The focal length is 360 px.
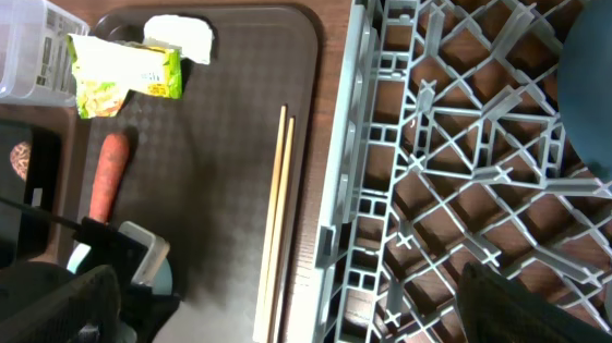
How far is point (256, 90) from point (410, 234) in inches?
8.21

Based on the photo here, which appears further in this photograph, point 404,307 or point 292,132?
point 292,132

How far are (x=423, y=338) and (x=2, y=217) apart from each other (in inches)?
21.56

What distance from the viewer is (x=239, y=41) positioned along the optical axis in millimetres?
379

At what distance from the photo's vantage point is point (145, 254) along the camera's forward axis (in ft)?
0.940

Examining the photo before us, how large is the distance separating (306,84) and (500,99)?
0.571ft

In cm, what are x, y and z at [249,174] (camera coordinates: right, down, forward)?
(-6.0, 0.3, 37.0)

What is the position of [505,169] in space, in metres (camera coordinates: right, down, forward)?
(0.165, -0.002, 0.299)

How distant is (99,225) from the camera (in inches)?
11.45

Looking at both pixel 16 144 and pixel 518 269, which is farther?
pixel 16 144

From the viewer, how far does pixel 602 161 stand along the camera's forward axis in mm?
225

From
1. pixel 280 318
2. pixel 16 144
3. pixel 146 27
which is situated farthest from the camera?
pixel 16 144

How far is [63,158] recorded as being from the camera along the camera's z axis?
0.445 meters

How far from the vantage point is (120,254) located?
0.933 ft

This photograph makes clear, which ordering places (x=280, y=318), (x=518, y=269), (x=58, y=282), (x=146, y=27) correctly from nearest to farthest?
1. (x=58, y=282)
2. (x=518, y=269)
3. (x=280, y=318)
4. (x=146, y=27)

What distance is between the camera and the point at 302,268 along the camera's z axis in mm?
350

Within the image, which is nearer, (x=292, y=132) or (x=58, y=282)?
(x=58, y=282)

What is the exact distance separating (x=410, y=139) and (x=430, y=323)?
15.7 cm

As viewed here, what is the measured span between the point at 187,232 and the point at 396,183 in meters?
0.230

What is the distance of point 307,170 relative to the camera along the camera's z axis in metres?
0.354

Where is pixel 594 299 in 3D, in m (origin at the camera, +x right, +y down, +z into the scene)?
(0.220, 0.099, 0.280)

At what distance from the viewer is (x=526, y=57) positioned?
11.92 inches

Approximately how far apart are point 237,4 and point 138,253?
28.0 cm
